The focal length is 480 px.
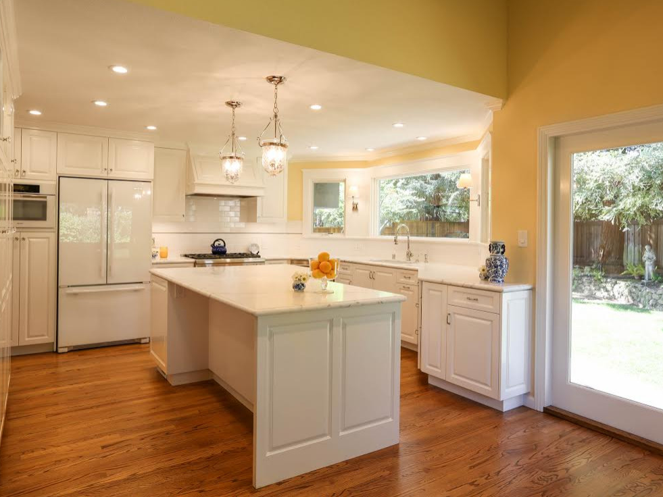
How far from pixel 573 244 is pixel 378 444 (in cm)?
196

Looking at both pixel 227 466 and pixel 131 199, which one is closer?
pixel 227 466

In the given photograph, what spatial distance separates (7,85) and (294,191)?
13.9ft

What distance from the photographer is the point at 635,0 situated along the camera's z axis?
9.94 ft

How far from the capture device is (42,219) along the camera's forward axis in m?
4.71

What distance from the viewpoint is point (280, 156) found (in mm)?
3265

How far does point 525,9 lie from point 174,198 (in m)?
4.17

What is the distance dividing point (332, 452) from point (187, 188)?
4145mm

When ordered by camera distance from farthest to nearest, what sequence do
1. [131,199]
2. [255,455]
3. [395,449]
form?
1. [131,199]
2. [395,449]
3. [255,455]

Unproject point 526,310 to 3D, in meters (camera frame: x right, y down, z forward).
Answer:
(1.45, 0.46, 3.60)

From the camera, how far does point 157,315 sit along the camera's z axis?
417 centimetres

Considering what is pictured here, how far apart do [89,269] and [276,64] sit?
3.13 metres

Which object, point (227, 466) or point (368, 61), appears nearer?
point (227, 466)

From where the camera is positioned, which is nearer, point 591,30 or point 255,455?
point 255,455

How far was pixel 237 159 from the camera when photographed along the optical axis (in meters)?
3.82

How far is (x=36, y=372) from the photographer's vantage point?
4202 millimetres

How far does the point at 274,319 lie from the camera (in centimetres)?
248

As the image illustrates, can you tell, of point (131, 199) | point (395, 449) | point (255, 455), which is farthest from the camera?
point (131, 199)

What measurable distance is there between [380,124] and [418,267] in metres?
1.51

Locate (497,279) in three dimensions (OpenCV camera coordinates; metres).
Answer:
(1.24, 0.24, 3.65)

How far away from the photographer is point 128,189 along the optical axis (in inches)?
203

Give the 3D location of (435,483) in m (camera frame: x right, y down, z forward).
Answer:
(0.54, 1.23, 2.53)

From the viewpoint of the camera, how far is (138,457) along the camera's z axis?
9.00 ft
